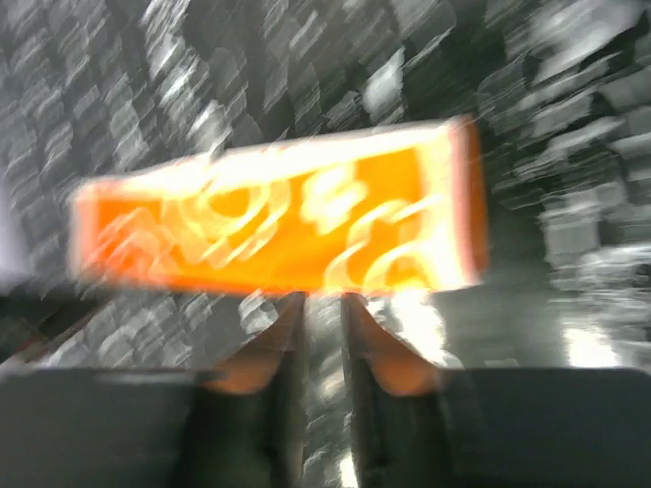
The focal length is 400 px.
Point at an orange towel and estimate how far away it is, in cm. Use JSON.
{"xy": [367, 210], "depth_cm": 31.3}
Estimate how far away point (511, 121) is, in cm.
25.7
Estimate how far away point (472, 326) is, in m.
0.298
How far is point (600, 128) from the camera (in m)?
0.234
